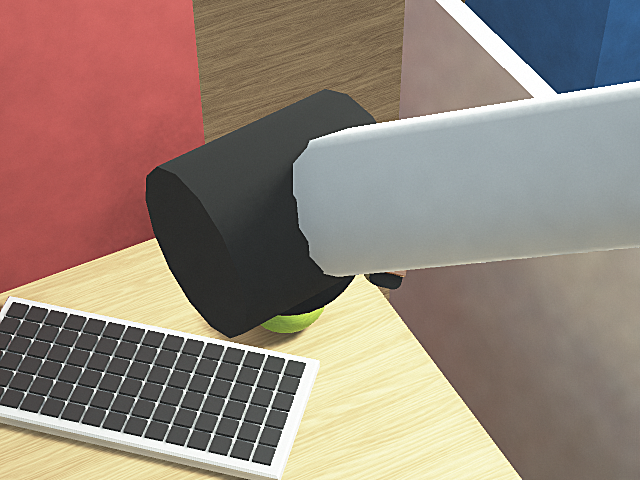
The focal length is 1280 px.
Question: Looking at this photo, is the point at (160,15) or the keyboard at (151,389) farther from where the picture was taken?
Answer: the point at (160,15)

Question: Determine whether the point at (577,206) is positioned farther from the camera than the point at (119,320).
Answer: no

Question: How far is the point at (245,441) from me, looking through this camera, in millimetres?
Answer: 1080 mm

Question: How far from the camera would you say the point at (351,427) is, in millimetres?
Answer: 1107 mm

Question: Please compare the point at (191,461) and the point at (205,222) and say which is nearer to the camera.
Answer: the point at (205,222)

